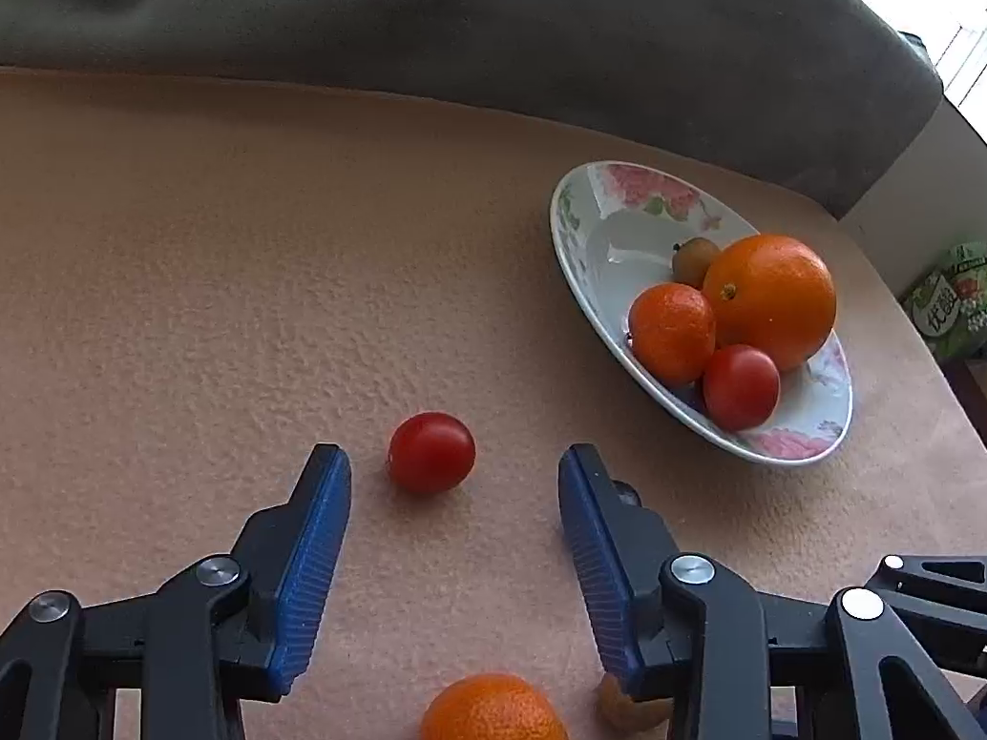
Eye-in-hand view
1. What's the small red tomato @ 431,450's width?
Around 1.0 inches across.
2. Estimate the distance that separates the small red tomato @ 431,450 and the peach-coloured cloth @ 66,325.
approx 4.8 inches
3. camera to the small red tomato @ 431,450 distance pls
Depth: 6.3 inches.
